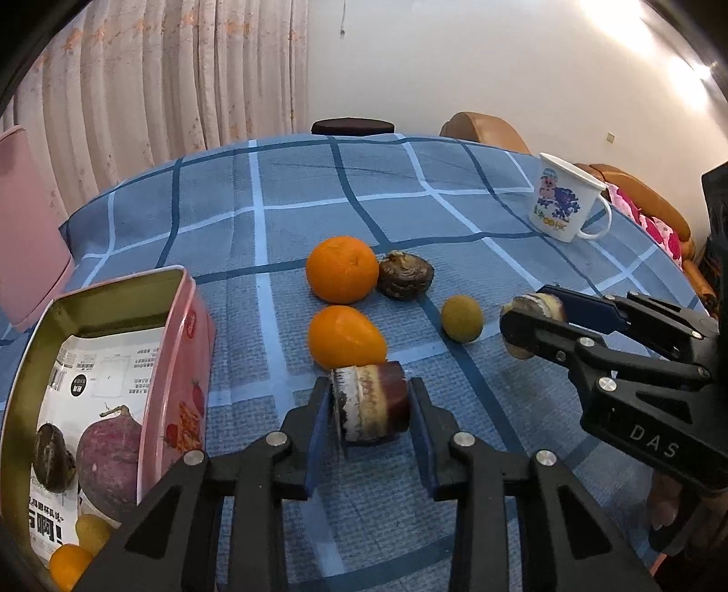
Please tell me the depth of the open pink tin located at (180,364) as seen from the camera. In camera coordinates, the open pink tin located at (180,364) has a depth of 10.7 cm.
From where this photo was taken, how far away is the dark brown bulb located at (406,276)? In camera coordinates, the dark brown bulb located at (406,276) has a depth of 18.1 cm.
From this vantage point, how far off is the dark stool located at (353,125)? The dark stool located at (353,125) has a depth from the camera of 167.2 cm.
Which is at less depth: the surface at (554,271) or the small yellow-green fruit located at (462,318)? Between the surface at (554,271) and the small yellow-green fruit located at (462,318), the one closer to the camera is the small yellow-green fruit located at (462,318).
